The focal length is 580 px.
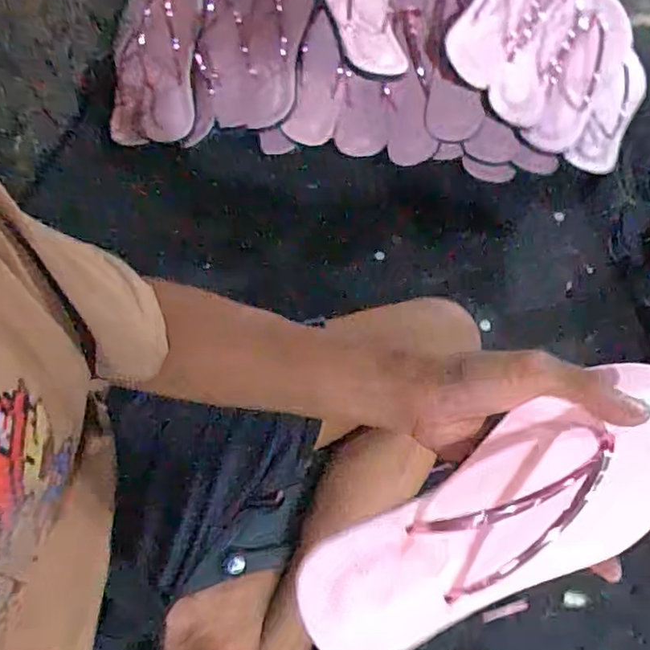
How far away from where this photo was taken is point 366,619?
1.032 ft

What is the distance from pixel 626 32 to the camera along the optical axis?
0.736 metres

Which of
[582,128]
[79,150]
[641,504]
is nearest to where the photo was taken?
[641,504]

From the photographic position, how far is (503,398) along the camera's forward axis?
1.090 ft

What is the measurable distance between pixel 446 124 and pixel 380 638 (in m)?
0.606

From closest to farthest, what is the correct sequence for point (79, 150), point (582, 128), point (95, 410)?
point (95, 410), point (582, 128), point (79, 150)

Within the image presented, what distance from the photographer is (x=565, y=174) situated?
69.7cm

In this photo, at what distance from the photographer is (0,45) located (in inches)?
30.40

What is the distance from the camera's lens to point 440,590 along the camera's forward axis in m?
0.320

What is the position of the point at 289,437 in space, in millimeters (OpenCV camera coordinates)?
(-29, 98, 500)

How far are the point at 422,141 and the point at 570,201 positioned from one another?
20.0 centimetres

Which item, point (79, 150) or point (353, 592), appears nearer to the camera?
point (353, 592)

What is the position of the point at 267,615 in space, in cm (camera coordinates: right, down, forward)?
(-4.7, 24.6, 48.0)

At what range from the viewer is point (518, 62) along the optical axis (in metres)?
0.695

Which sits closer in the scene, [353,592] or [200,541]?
[353,592]

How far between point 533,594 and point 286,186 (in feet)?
1.927

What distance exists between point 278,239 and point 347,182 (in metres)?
0.126

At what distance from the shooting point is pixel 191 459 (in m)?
0.488

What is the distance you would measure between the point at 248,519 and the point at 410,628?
0.211 m

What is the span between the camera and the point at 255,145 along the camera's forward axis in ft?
2.622

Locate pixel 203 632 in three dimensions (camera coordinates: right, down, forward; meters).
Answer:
(-0.096, 0.247, 0.460)

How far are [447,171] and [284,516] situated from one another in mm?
486
